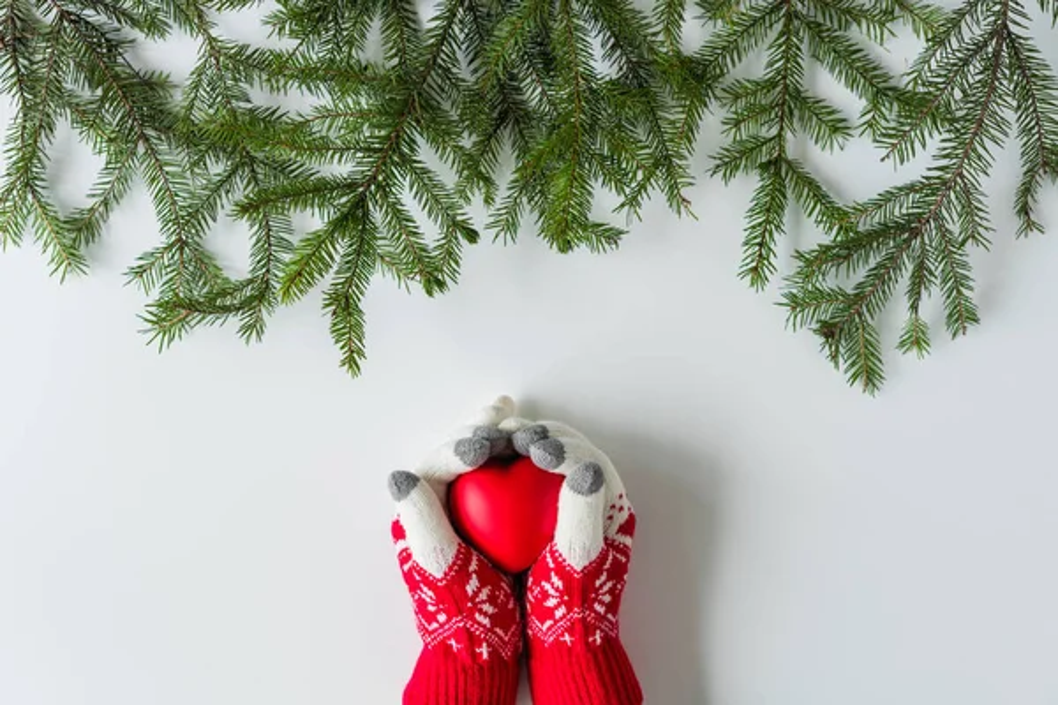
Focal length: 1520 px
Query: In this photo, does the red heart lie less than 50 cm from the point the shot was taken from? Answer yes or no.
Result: no
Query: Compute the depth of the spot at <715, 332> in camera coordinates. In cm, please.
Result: 109.4
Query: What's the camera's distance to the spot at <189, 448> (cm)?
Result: 109.7
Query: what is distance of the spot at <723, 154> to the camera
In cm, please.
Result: 105.5
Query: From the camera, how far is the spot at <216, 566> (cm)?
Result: 110.1
